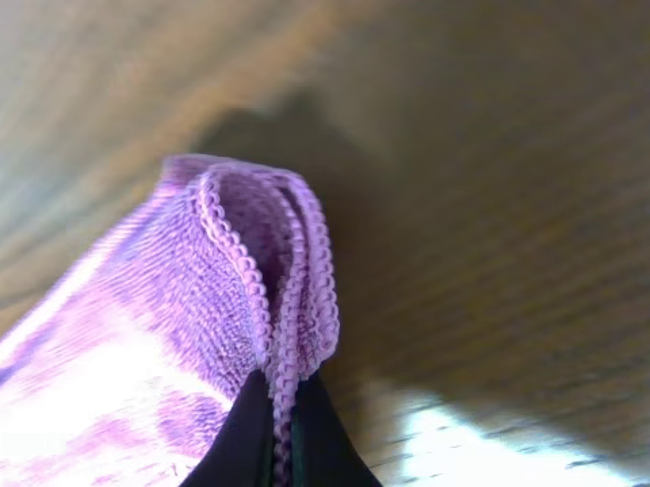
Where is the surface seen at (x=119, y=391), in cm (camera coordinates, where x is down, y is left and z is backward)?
(4.8, 6.7, -13.6)

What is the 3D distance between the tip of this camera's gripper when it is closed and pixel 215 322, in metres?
0.030

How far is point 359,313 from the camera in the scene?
0.368 ft

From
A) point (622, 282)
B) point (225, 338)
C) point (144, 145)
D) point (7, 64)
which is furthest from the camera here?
point (7, 64)

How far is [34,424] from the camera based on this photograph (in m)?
0.158

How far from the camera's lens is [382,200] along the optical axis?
107 mm

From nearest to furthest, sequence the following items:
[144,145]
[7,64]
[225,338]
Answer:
[225,338]
[144,145]
[7,64]

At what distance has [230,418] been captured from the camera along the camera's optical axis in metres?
0.073

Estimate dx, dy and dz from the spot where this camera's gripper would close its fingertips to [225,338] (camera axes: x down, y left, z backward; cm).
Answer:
(-1.0, 1.6, -1.8)

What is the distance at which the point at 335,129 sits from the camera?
11.0 centimetres

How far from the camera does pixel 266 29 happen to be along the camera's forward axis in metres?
0.116

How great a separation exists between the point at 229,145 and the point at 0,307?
5.98 inches

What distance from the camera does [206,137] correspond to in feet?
0.421

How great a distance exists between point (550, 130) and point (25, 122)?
18.7cm

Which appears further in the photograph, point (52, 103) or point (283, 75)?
point (52, 103)

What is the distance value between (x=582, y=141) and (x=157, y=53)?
119mm

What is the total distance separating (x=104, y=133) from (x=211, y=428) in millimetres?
106

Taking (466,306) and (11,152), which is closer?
(466,306)

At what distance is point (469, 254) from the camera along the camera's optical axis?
100 mm

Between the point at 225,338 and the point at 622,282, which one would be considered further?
the point at 225,338

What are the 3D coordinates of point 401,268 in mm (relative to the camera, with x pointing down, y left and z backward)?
(6, -18, -107)

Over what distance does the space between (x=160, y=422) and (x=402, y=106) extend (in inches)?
4.44

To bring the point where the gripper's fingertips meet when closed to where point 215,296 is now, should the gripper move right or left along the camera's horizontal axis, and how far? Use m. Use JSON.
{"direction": "left", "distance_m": 0.019}

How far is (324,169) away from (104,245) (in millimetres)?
88

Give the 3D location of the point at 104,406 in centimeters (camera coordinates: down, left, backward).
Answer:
(5.5, 7.4, -14.0)

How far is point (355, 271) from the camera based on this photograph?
0.112 meters

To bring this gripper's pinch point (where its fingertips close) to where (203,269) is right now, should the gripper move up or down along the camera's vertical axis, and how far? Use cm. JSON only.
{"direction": "up", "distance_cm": 2.7}
